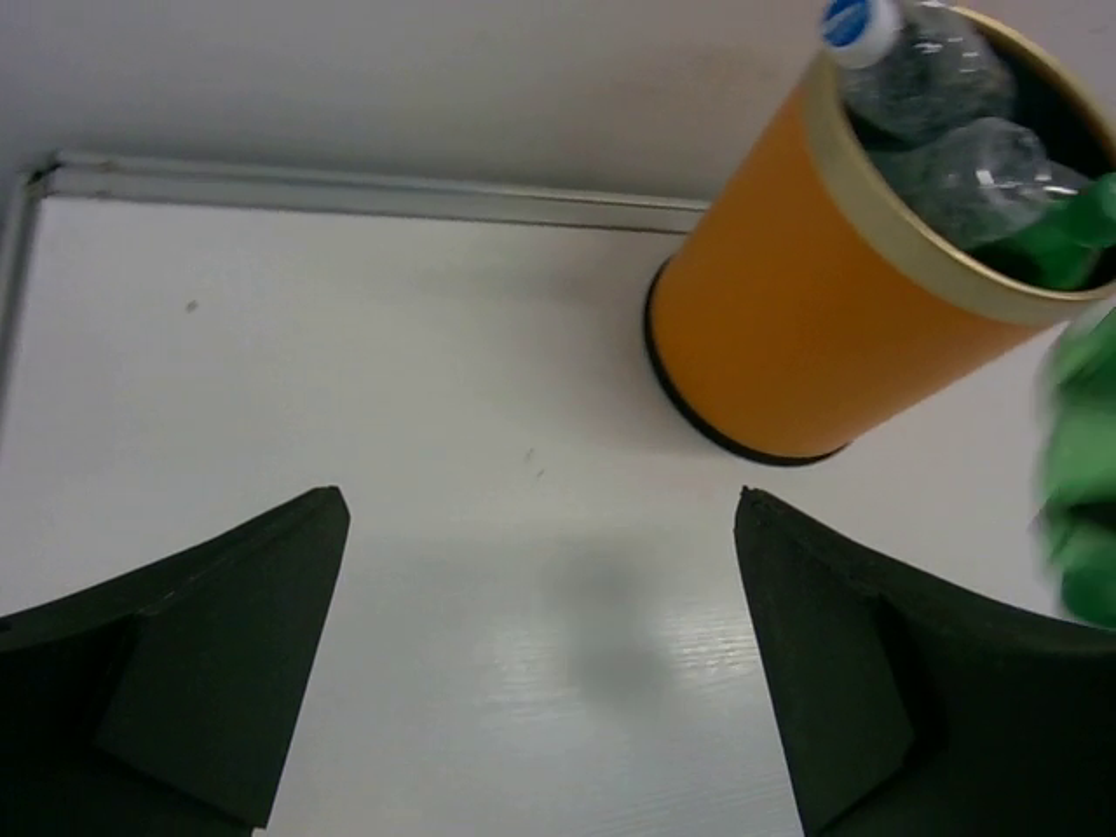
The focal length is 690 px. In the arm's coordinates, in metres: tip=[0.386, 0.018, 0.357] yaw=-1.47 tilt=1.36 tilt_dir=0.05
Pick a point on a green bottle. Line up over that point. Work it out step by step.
Green bottle: at (1052, 253)
Spot straight below the gripper: (429, 683)
Gap right in the image ≈ 0.289 m
Gap up in the image ≈ 0.188 m
Image right, in the arm's axes = (cos(yaw), sin(yaw)) = (cos(-1.47), sin(-1.47)) = (0.101, -0.995)
Image up, in the arm's axes = (-sin(yaw), cos(yaw)) = (0.995, 0.101)
Move = gap right * image right + gap up * image up = 0.289 * (0.101, -0.995) + 0.188 * (0.995, 0.101) = (0.216, -0.269) m
Goal = tip + move = (0.386, 0.018) + (0.216, -0.269) = (0.602, -0.251) m
Distance to move = sqrt(0.216^2 + (-0.269)^2) = 0.345 m
Lined up already (within 0.02 m)? 0.345 >= 0.02, so no
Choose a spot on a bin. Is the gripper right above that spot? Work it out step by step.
Bin: at (811, 313)
Spot straight below the gripper: (429, 683)
Gap right in the image ≈ 0.206 m
Gap up in the image ≈ 0.202 m
Image right, in the arm's axes = (cos(yaw), sin(yaw)) = (cos(-1.47), sin(-1.47)) = (0.101, -0.995)
Image up, in the arm's axes = (-sin(yaw), cos(yaw)) = (0.995, 0.101)
Move = gap right * image right + gap up * image up = 0.206 * (0.101, -0.995) + 0.202 * (0.995, 0.101) = (0.222, -0.185) m
Goal = tip + move = (0.386, 0.018) + (0.222, -0.185) = (0.608, -0.167) m
Distance to move = sqrt(0.222^2 + (-0.185)^2) = 0.289 m
Lined up (within 0.02 m)? 0.289 >= 0.02, so no
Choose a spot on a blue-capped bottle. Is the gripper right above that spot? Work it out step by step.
Blue-capped bottle: at (919, 70)
Spot straight below the gripper: (429, 683)
Gap right in the image ≈ 0.206 m
Gap up in the image ≈ 0.266 m
Image right, in the arm's axes = (cos(yaw), sin(yaw)) = (cos(-1.47), sin(-1.47)) = (0.101, -0.995)
Image up, in the arm's axes = (-sin(yaw), cos(yaw)) = (0.995, 0.101)
Move = gap right * image right + gap up * image up = 0.206 * (0.101, -0.995) + 0.266 * (0.995, 0.101) = (0.285, -0.178) m
Goal = tip + move = (0.386, 0.018) + (0.285, -0.178) = (0.671, -0.160) m
Distance to move = sqrt(0.285^2 + (-0.178)^2) = 0.336 m
Lined up (within 0.02 m)? 0.336 >= 0.02, so no
